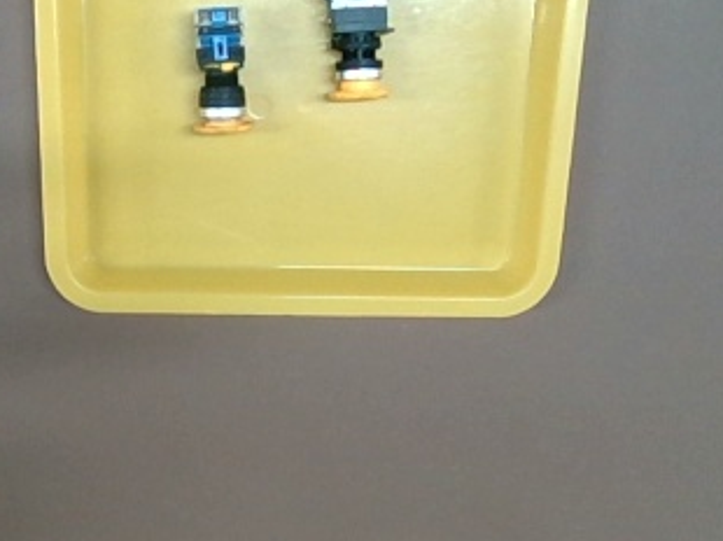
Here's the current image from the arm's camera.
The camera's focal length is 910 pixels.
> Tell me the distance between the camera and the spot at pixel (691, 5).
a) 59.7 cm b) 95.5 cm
a)
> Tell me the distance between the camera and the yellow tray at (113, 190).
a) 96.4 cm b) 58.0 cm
b)
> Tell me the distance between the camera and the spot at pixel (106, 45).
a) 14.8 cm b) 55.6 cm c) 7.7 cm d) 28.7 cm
b)
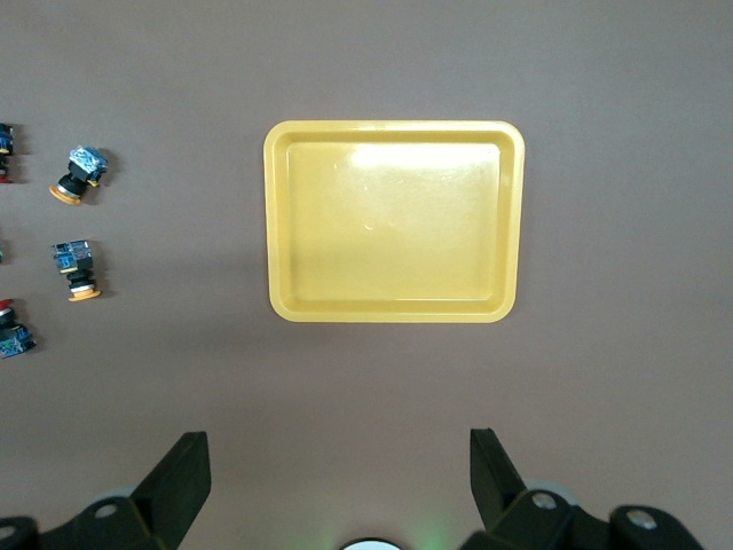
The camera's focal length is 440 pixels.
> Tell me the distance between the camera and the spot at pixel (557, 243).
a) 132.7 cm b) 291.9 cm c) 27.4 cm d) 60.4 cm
d)
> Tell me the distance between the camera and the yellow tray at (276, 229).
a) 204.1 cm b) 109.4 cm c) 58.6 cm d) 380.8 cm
c)
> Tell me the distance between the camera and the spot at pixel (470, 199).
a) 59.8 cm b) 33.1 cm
a)
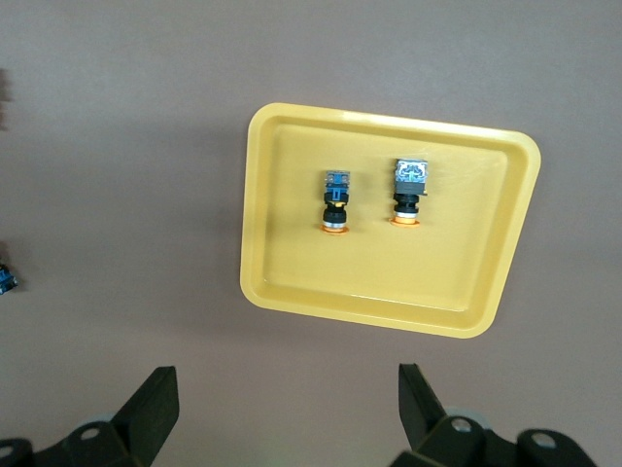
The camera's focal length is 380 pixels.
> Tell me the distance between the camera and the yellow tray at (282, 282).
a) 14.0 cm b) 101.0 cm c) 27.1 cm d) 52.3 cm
d)
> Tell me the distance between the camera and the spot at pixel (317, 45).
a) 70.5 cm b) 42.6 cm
b)
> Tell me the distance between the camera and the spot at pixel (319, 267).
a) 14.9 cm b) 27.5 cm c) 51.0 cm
c)
